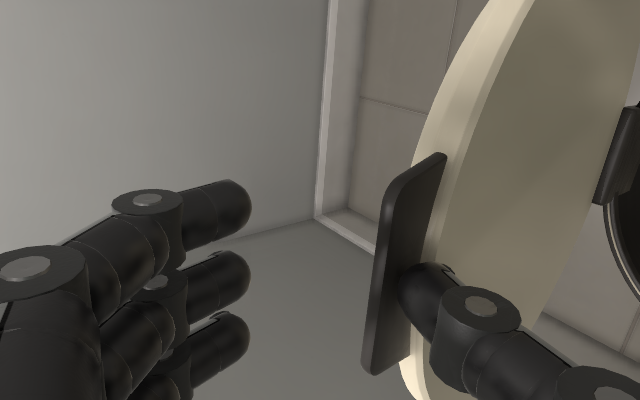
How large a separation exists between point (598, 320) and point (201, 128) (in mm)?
737

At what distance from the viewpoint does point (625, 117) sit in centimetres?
28.9

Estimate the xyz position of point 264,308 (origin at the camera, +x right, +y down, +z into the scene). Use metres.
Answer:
(-0.092, 0.180, 0.715)

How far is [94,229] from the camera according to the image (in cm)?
8.6

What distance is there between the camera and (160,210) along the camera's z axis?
9.8 centimetres

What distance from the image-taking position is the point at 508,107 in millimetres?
143

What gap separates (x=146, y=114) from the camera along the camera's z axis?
2.399 feet

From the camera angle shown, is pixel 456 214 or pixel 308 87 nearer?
pixel 456 214

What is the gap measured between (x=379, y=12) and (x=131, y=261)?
0.927 m

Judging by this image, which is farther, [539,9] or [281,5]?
[281,5]

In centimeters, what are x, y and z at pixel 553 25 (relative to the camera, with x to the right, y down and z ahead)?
(8.1, -6.0, 14.9)

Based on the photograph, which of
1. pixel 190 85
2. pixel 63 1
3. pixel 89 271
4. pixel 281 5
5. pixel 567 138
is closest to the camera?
pixel 89 271

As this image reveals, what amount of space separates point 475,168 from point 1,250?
0.762 m

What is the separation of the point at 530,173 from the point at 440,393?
0.103 metres

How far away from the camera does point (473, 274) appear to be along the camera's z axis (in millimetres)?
171

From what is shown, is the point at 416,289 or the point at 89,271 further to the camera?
the point at 416,289

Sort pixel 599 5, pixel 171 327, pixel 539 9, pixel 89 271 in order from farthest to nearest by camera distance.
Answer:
pixel 599 5 → pixel 539 9 → pixel 171 327 → pixel 89 271

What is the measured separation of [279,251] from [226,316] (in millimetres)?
762

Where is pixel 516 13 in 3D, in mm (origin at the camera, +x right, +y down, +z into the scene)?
(59, -56, 130)

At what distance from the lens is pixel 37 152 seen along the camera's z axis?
0.652 metres

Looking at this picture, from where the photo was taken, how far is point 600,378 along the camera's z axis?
8.7 cm

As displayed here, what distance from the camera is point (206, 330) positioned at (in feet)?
0.430

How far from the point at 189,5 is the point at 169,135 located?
220 millimetres
